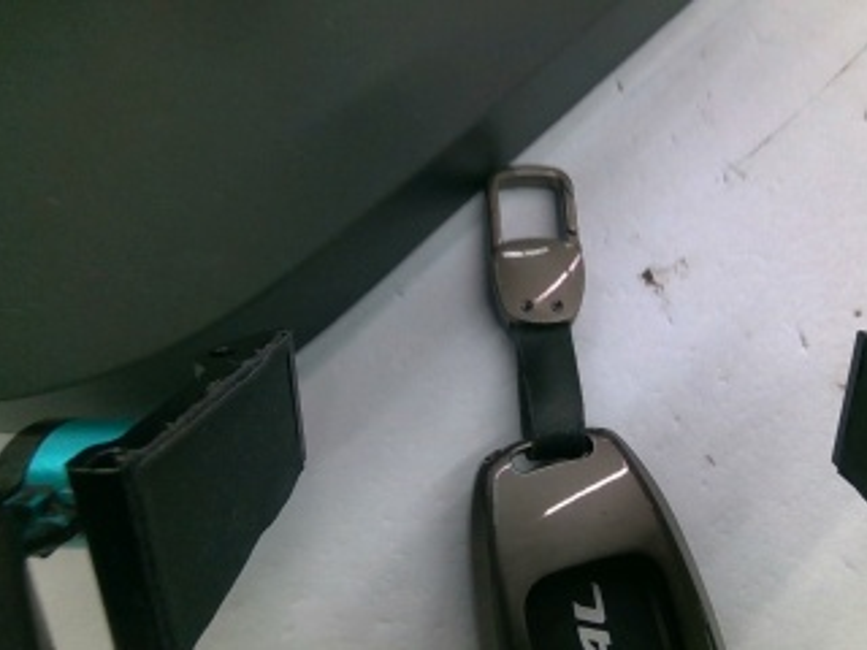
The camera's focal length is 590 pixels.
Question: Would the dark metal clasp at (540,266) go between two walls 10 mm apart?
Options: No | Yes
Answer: No

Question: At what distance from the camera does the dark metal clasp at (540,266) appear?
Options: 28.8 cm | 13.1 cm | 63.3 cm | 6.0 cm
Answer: 13.1 cm

